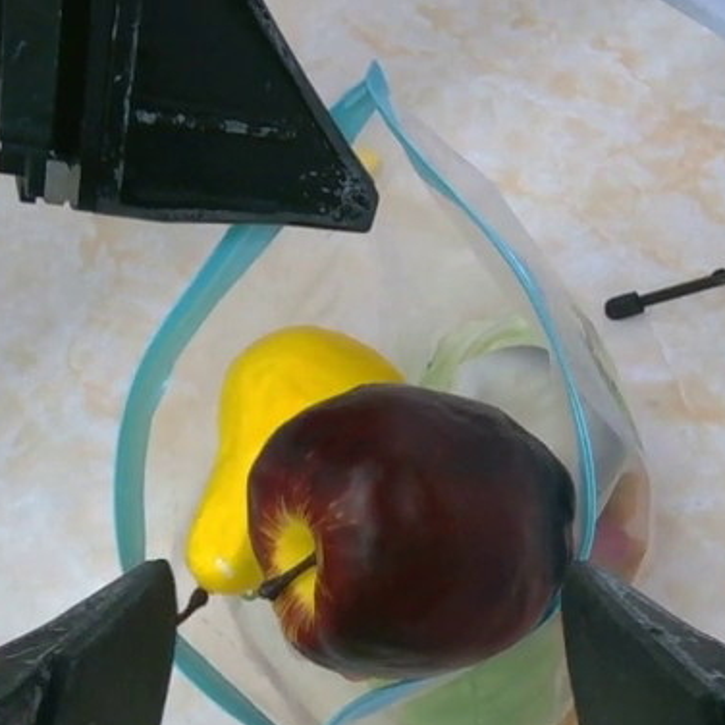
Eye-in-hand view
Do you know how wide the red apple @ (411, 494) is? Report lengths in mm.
It measures about 76 millimetres.
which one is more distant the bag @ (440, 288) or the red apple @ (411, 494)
It's the bag.
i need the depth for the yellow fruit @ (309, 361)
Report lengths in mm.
It's 249 millimetres away.
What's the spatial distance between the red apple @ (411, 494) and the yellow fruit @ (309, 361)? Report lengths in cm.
I get 9 centimetres.
